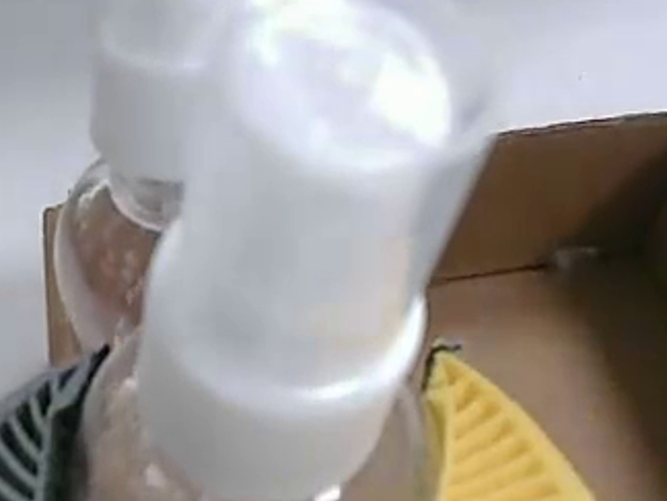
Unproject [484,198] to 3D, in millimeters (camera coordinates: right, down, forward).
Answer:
(38, -13, 241)

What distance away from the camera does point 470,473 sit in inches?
4.29

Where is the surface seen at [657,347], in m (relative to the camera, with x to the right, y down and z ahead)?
(0.082, 0.025, 0.251)

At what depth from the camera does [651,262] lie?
258mm

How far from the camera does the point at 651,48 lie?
334 mm

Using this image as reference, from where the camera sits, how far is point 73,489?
0.106 meters

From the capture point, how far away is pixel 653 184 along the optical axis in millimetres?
244

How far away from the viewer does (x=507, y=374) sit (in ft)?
0.800

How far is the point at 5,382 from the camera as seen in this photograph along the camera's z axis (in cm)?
23.5

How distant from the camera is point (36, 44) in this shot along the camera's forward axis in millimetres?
324

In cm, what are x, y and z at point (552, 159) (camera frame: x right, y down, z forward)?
(5.3, -2.2, 23.5)

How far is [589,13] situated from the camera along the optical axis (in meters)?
0.347
